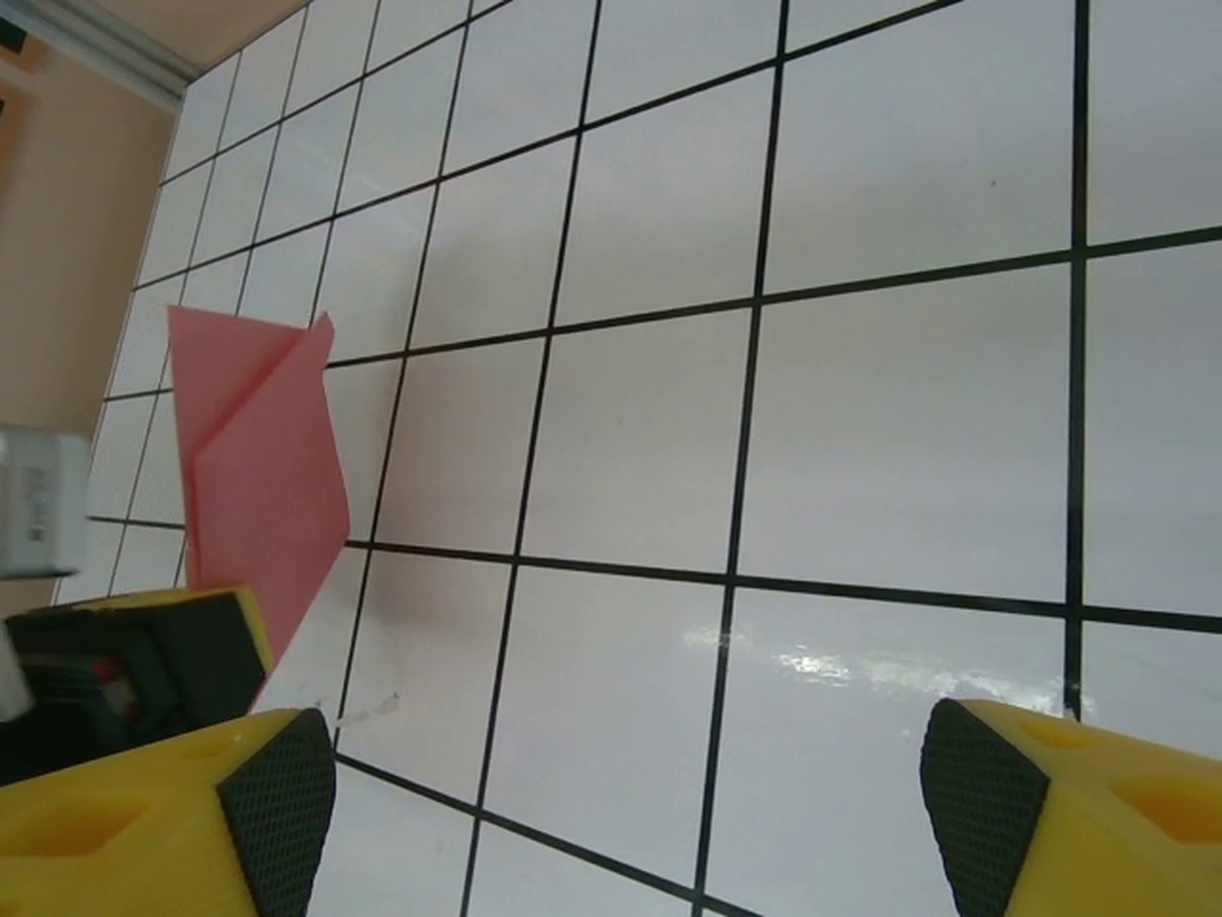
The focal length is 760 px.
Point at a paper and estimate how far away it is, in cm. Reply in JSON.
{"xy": [264, 501], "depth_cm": 30.6}
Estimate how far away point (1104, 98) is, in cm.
21.7
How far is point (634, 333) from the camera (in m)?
0.30
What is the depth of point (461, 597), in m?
0.33
